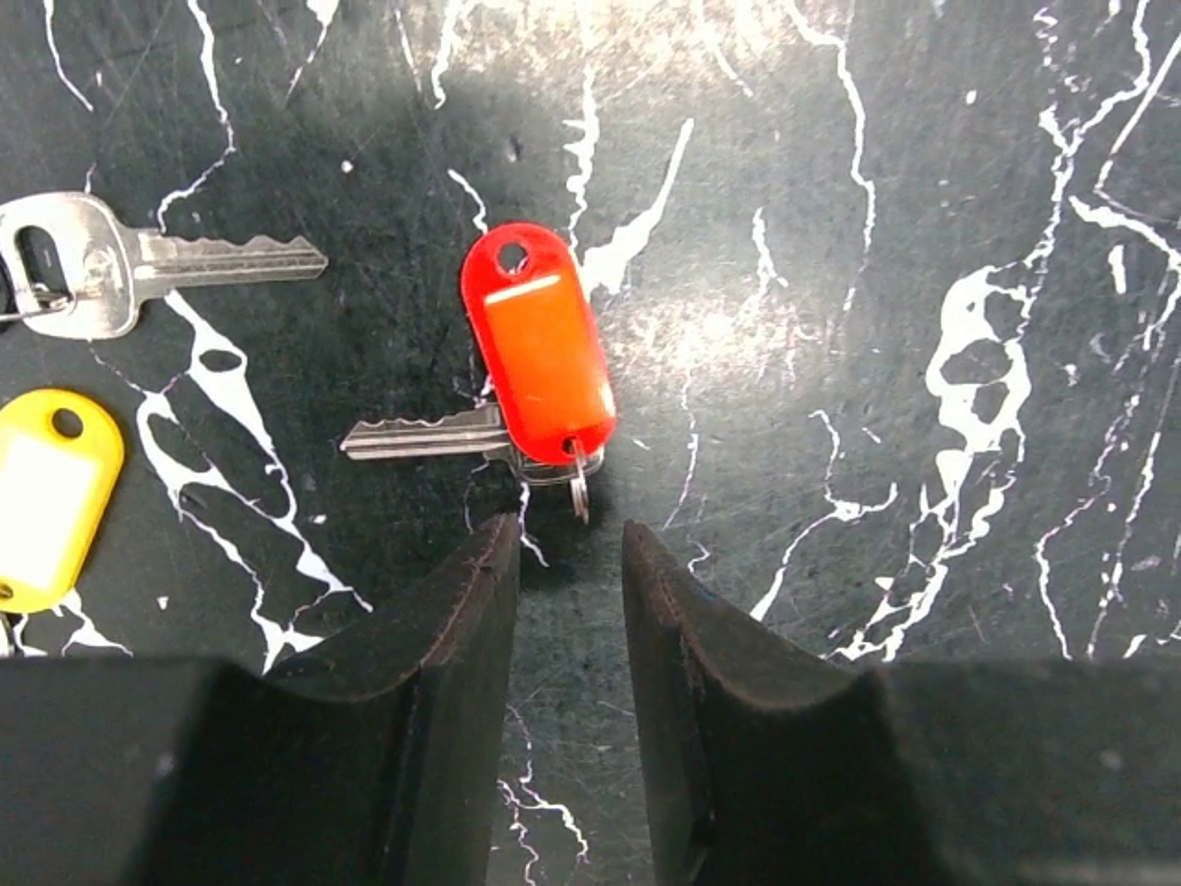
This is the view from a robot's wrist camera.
need width of the red-headed key at x=530, y=314
A) 3.2 cm
B) 2.2 cm
B) 2.2 cm
The red-headed key at x=530, y=314 length?
A) 8.7 cm
B) 4.7 cm
C) 2.5 cm
D) 1.3 cm
B) 4.7 cm
How far does the red-headed key at x=530, y=314 sit from the silver key at x=117, y=266?
A) 13.6 cm
B) 4.0 cm
C) 7.3 cm
D) 2.1 cm
C) 7.3 cm
